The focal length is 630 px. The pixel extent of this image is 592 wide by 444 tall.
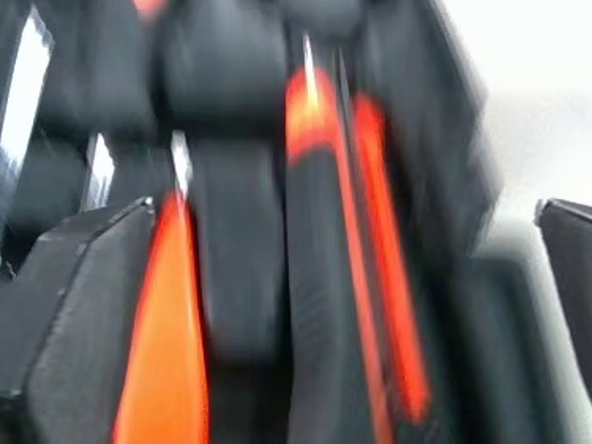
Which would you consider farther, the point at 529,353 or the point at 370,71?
the point at 370,71

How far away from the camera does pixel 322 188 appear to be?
0.486ft

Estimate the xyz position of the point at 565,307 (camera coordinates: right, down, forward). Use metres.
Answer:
(0.041, 0.013, 0.095)

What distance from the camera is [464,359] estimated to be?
139mm

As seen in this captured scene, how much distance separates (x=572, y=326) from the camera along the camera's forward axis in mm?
92

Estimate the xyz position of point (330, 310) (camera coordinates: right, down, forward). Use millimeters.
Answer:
(7, 18, 131)

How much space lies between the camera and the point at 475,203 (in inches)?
6.04

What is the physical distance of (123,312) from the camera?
0.086 m

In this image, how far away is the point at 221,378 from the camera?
5.21 inches

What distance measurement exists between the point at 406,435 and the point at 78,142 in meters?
0.105

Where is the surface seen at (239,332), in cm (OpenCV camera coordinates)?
(-1.2, 2.4, 13.5)

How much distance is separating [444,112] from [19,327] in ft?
0.431

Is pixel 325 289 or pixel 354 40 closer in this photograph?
pixel 325 289

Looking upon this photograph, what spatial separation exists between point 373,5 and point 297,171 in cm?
7.7

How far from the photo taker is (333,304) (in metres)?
0.131

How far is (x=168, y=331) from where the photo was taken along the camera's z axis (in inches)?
5.01

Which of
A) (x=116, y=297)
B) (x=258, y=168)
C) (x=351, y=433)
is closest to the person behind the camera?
(x=116, y=297)

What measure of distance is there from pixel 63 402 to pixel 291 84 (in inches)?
4.85

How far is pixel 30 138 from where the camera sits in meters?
0.155

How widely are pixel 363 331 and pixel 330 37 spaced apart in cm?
9.9

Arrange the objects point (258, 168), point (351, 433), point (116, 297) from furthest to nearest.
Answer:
1. point (258, 168)
2. point (351, 433)
3. point (116, 297)

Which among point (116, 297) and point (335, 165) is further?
point (335, 165)
